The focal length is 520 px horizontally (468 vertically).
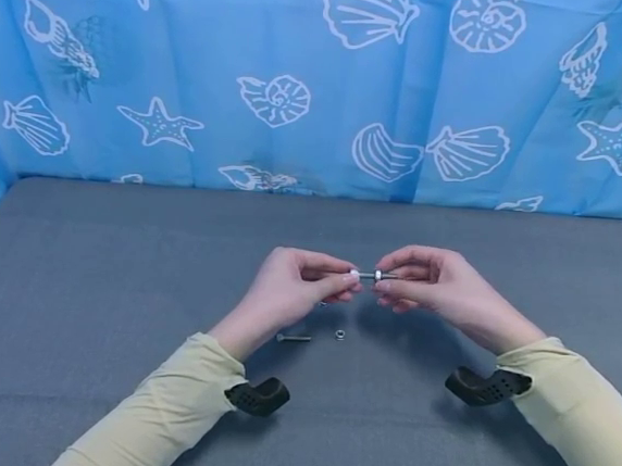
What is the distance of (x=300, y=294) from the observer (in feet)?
1.51

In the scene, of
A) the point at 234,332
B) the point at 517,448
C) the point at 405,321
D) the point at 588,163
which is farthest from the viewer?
the point at 588,163

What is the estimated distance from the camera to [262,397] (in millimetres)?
436

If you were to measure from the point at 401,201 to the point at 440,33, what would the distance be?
10.66 inches

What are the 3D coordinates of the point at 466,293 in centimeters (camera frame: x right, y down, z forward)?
(13.6, 5.9, 45.9)

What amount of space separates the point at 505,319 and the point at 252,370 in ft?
0.82

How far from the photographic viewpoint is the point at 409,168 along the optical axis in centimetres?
65.6

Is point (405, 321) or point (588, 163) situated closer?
point (405, 321)

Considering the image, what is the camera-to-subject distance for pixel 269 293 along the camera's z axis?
450mm

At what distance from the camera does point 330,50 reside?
561 millimetres

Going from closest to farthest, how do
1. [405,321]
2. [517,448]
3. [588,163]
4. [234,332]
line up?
[234,332] < [517,448] < [405,321] < [588,163]

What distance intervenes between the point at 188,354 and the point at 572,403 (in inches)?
11.88

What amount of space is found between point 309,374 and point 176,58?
404 mm

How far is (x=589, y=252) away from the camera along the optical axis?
66.7cm

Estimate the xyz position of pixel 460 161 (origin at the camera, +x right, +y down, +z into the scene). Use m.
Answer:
(0.184, -0.097, 0.640)

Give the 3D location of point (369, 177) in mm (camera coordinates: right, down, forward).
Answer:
(76, -80, 678)

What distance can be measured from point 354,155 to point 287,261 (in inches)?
9.34

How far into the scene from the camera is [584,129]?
0.61m

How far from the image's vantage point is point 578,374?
15.87 inches

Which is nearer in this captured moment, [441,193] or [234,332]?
[234,332]

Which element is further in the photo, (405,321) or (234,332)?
(405,321)

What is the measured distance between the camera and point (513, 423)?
49.5 centimetres

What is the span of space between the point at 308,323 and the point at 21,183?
1.593ft
